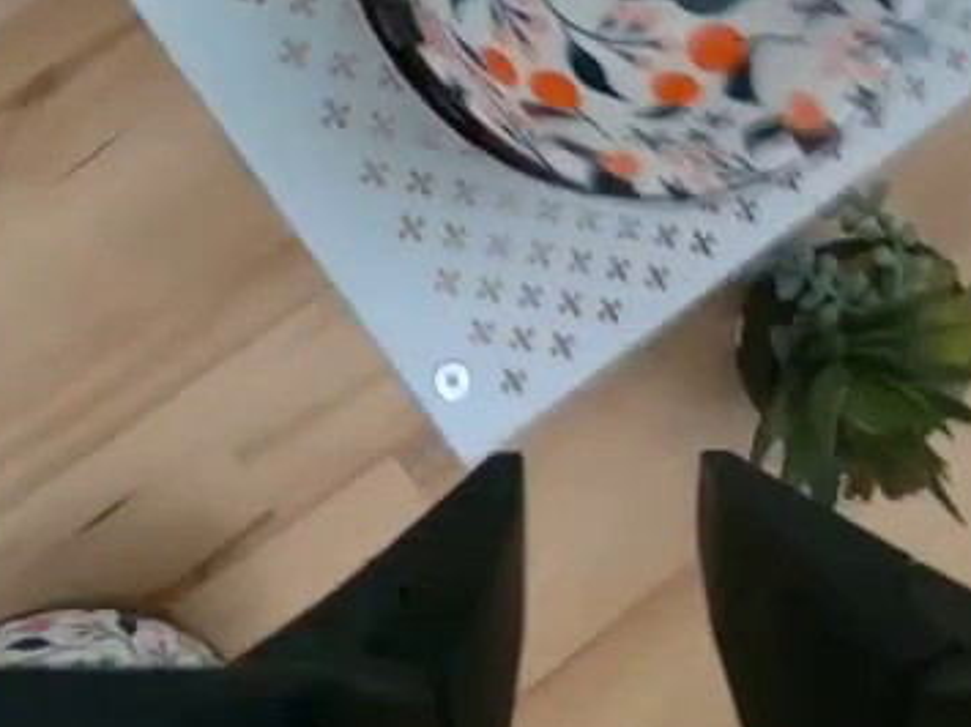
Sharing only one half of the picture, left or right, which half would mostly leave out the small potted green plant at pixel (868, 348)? left
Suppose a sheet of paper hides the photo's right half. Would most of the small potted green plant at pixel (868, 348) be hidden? yes
